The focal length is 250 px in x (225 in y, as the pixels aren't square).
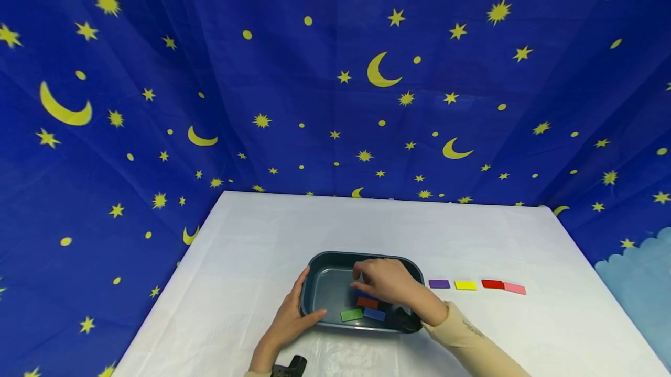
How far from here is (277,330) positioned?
445mm

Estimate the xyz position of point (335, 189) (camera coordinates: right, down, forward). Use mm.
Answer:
(-7, 2, 756)

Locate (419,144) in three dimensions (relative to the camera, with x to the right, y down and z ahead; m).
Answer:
(0.199, -0.120, 0.607)

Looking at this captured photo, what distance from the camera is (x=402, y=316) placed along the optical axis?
45.5 centimetres

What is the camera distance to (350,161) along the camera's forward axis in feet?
2.20

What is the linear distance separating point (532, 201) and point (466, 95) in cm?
46.4

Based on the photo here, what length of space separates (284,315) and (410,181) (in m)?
0.48

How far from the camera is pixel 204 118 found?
1.912 ft

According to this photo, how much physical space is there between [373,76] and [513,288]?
0.60m

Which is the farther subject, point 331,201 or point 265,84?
point 331,201

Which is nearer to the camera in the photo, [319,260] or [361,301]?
[361,301]

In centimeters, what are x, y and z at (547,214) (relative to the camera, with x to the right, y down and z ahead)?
(61.3, 8.5, 72.3)

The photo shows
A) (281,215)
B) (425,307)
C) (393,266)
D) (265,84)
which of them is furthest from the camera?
(281,215)

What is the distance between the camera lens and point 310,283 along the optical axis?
1.852 ft

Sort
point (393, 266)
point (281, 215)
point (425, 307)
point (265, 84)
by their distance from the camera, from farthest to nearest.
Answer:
point (281, 215)
point (265, 84)
point (393, 266)
point (425, 307)

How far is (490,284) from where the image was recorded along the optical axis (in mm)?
568

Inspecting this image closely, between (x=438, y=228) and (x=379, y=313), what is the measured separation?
303 millimetres

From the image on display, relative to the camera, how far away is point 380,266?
1.400 ft

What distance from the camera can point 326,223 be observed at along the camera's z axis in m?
0.69

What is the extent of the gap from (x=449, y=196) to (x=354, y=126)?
1.241 ft

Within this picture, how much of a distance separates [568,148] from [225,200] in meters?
0.92

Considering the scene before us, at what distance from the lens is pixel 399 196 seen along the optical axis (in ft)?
2.48

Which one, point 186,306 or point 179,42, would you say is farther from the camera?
point 186,306
